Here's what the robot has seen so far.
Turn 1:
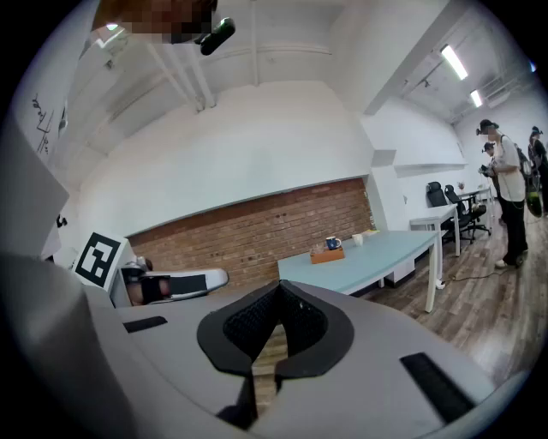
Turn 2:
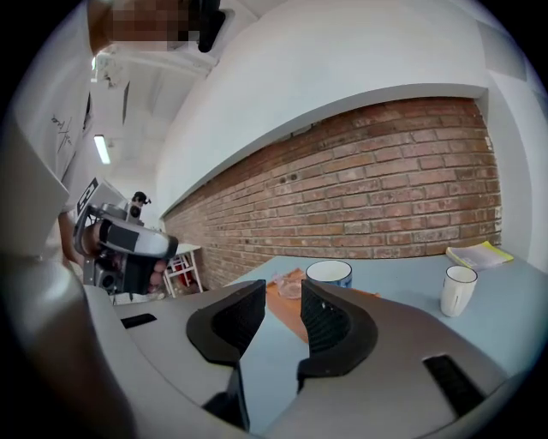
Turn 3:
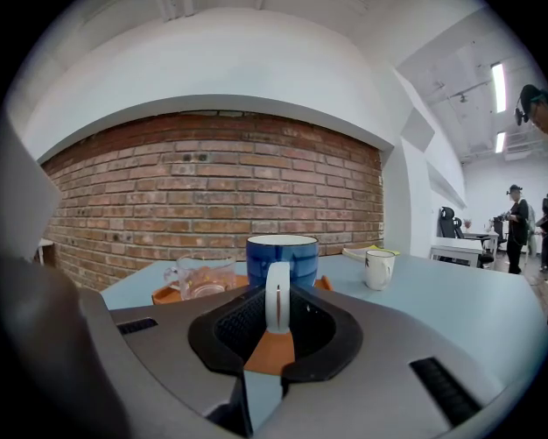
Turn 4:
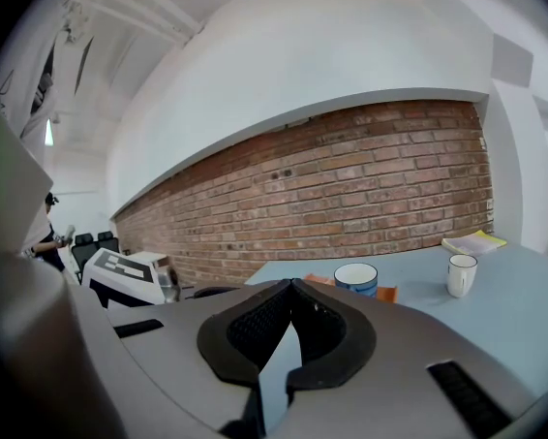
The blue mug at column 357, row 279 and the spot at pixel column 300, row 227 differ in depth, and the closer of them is the blue mug at column 357, row 279.
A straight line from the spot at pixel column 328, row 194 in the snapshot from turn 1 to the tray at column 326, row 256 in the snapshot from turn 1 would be 0.8 m long.
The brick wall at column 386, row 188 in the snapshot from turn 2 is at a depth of 0.4 m.
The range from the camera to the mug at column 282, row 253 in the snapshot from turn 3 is 0.1 m.
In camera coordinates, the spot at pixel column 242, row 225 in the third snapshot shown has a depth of 0.5 m.
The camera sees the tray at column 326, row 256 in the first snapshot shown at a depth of 0.9 m.
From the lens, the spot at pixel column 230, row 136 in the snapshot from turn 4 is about 0.6 m away.
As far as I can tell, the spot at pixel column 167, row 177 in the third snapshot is 0.5 m from the camera.
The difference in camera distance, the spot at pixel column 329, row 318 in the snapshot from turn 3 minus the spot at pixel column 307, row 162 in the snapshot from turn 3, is -0.5 m.
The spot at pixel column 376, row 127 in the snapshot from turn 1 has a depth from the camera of 1.1 m.
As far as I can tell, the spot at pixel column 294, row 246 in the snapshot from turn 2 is 0.7 m from the camera.
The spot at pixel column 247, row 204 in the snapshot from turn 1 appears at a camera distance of 1.3 m.
